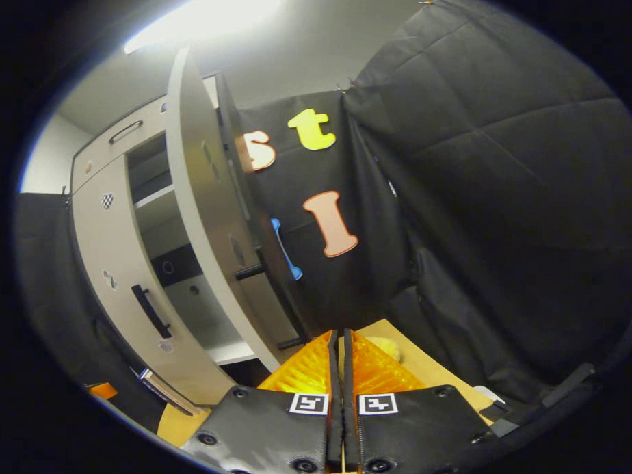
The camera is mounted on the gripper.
<question>how far is it the spot at x=252, y=91 to the spot at x=514, y=325
Measure in millimetres. Roughly is fine. Return JSON.</question>
<answer>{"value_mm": 1785}</answer>
<question>Let me know the depth of the spot at x=275, y=156. Measure in millimetres. Roughly is fine. Return JSON.</question>
<answer>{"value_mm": 929}</answer>
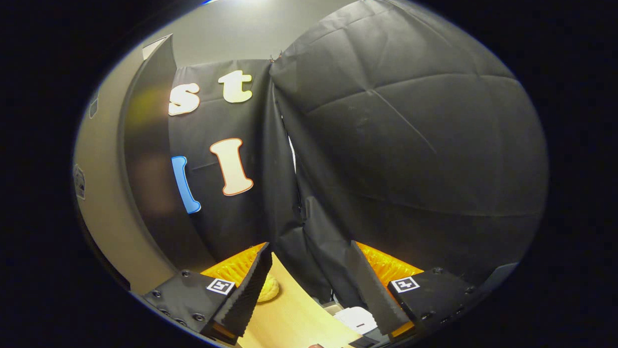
<question>how far is it the spot at x=336, y=205 to the spot at x=221, y=274
Measure in millimetres. Roughly is fine. Return JSON.</question>
<answer>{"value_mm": 677}</answer>
<question>Let me know the depth of the spot at x=323, y=290. Measure in millimetres. Roughly is fine. Return JSON.</question>
<answer>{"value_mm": 851}</answer>
